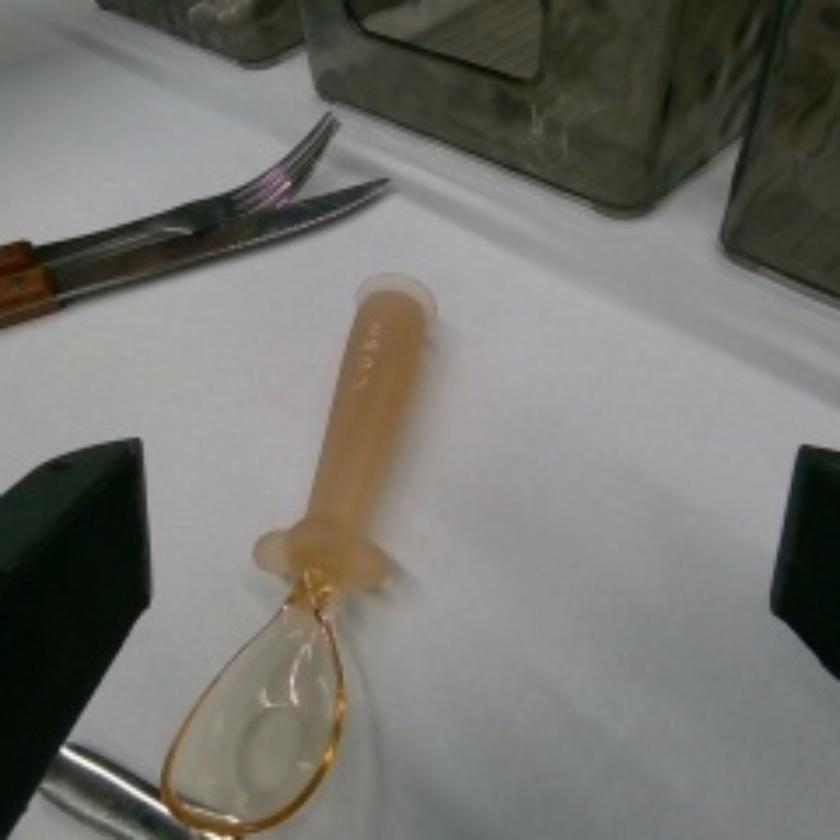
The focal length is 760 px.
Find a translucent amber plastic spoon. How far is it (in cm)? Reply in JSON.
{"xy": [246, 761], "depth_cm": 13.1}
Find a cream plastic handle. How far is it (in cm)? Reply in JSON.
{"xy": [327, 544], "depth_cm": 15.0}
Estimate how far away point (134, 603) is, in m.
0.090
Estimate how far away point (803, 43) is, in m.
0.160
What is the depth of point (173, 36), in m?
0.356
